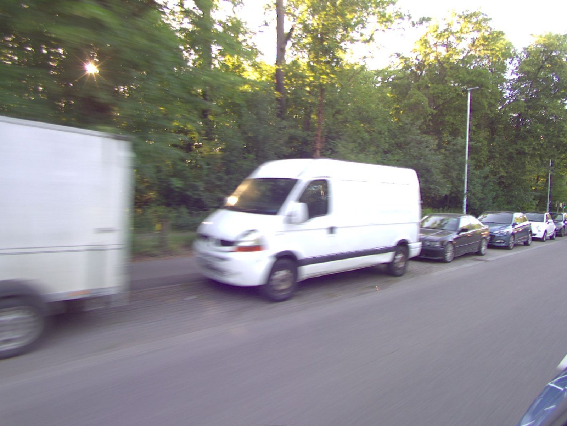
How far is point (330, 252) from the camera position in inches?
255

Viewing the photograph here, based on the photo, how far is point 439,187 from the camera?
19081mm

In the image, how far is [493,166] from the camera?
29.9 meters

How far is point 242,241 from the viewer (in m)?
5.59

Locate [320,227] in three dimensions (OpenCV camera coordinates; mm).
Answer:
(660, 240, 6325)

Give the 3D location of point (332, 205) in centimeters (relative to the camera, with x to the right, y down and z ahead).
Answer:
(90, -14, 652)

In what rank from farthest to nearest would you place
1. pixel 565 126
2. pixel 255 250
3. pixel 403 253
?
pixel 565 126
pixel 403 253
pixel 255 250

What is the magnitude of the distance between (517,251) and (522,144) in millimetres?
21931

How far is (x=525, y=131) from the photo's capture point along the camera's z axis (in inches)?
1167

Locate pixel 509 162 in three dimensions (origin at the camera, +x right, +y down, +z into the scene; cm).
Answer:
(2167, -472, 3423)

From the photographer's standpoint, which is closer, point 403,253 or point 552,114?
point 403,253

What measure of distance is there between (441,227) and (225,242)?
778 centimetres

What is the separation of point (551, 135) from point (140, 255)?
109ft

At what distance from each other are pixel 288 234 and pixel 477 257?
805cm

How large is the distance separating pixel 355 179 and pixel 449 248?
16.2ft

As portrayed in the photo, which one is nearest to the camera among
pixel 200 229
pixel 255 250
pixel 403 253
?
pixel 255 250

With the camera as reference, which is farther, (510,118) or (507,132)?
(510,118)

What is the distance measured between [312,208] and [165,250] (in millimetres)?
4401

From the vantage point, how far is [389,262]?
7941 millimetres

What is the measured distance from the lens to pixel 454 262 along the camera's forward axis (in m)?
10.1

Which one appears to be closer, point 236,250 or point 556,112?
point 236,250

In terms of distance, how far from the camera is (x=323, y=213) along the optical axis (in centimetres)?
629

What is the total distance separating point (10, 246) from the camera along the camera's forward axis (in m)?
3.61
